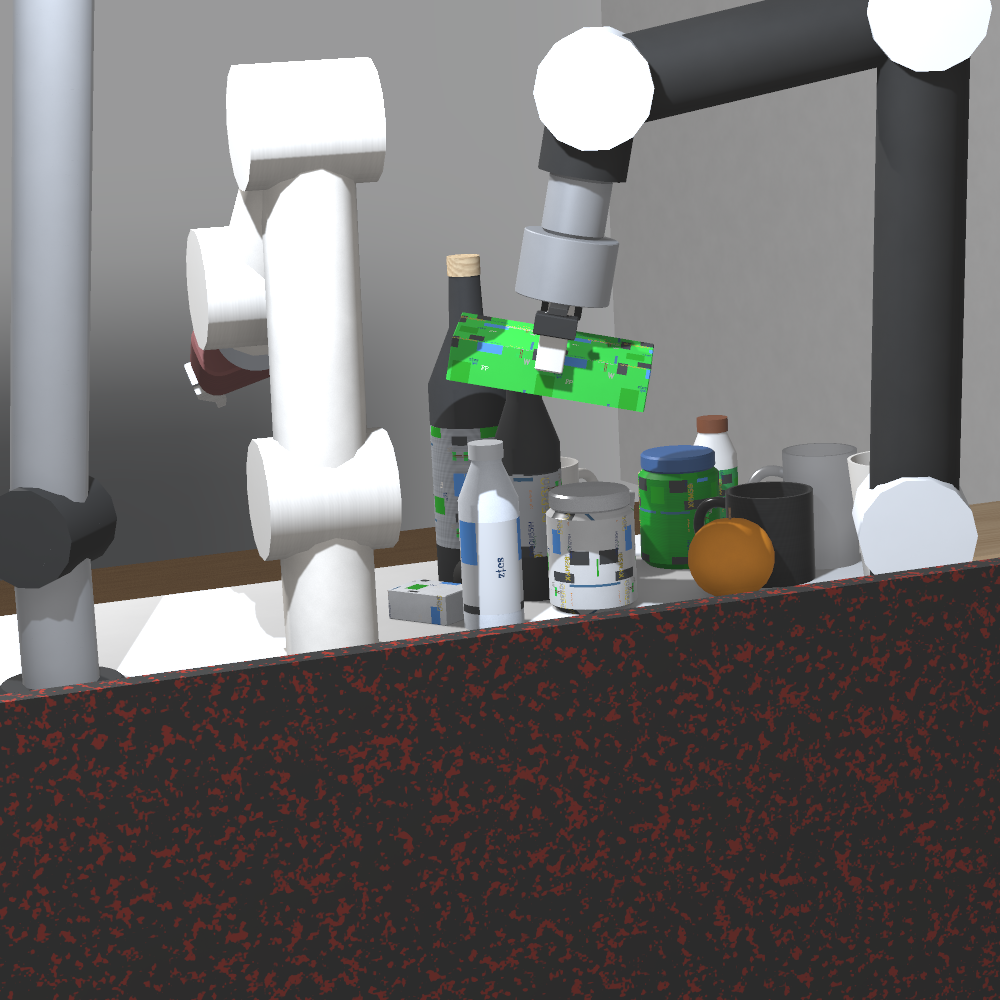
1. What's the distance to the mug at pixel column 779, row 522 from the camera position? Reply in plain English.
From where the picture was taken, the mug at pixel column 779, row 522 is about 2.45 m away.
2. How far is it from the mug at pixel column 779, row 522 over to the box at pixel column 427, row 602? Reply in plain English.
In the real scene, the mug at pixel column 779, row 522 and the box at pixel column 427, row 602 are separated by 0.32 m, point to point.
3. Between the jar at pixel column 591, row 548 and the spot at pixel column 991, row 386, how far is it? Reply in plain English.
The spot at pixel column 991, row 386 and the jar at pixel column 591, row 548 are 4.01 m apart.
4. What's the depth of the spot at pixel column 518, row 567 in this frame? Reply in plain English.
The spot at pixel column 518, row 567 appears at a camera distance of 2.36 m.
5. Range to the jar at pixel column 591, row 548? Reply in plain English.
The estimated depth of the jar at pixel column 591, row 548 from the camera is 2.38 m.
